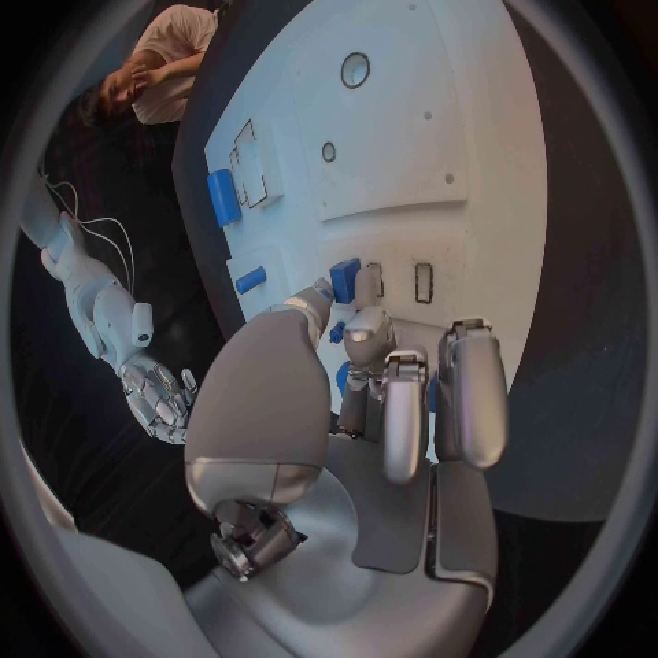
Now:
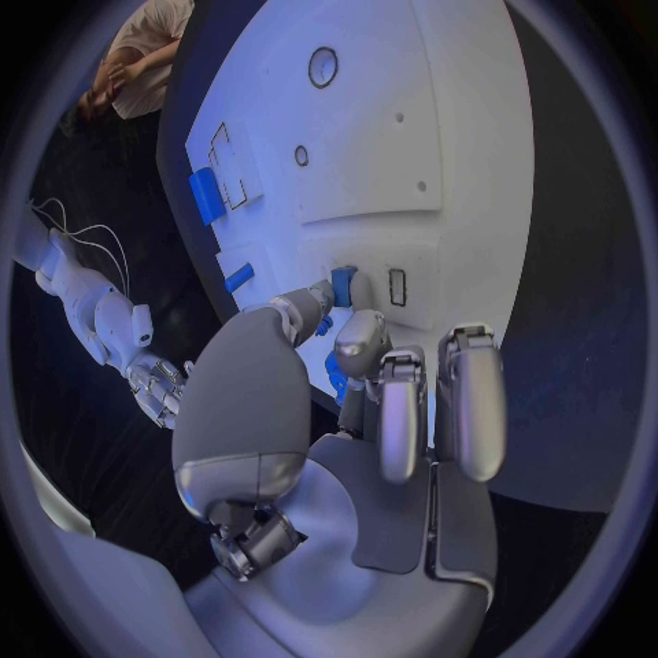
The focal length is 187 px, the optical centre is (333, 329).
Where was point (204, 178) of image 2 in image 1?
[223, 179]
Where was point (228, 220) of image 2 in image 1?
[242, 223]
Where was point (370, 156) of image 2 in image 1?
[399, 151]
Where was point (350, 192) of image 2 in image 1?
[377, 186]
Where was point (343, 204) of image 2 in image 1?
[369, 199]
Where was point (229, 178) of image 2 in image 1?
[250, 176]
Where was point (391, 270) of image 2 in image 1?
[417, 265]
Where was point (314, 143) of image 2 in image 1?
[342, 139]
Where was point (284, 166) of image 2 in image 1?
[309, 163]
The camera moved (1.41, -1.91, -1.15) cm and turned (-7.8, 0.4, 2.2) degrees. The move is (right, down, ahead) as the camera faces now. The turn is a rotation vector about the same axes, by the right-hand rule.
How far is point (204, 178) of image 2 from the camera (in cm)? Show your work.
Same point in image 1: (223, 179)
Lens distortion: too large to triangulate
Depth by eye ≈ 16.8 cm
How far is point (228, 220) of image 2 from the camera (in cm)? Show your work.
Same point in image 1: (242, 223)
Lens distortion: too large to triangulate
Depth by eye ≈ 21.6 cm
